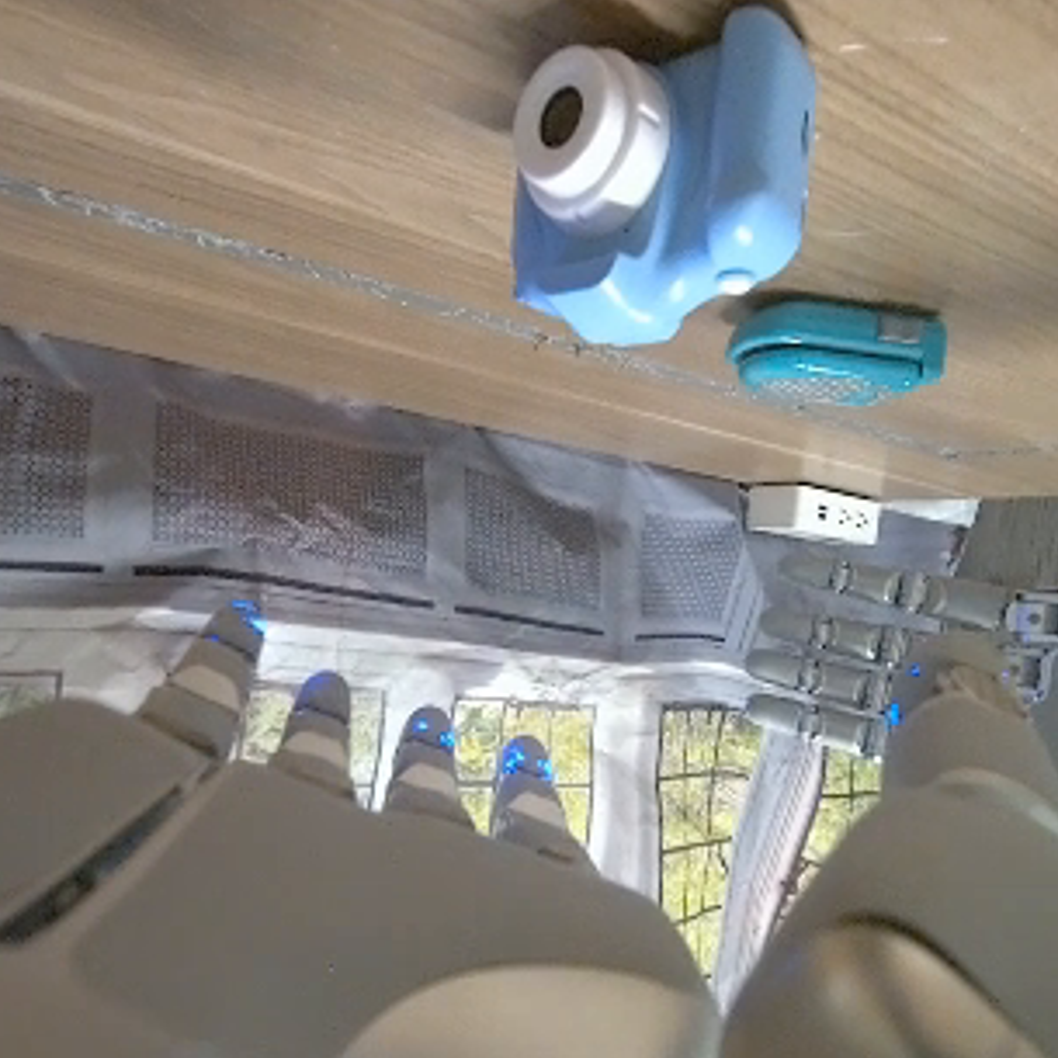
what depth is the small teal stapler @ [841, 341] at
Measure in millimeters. Maybe 324 mm.
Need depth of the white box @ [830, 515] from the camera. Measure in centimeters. Approximately 84.9 cm.
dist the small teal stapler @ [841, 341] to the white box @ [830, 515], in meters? Close to 0.566 m.
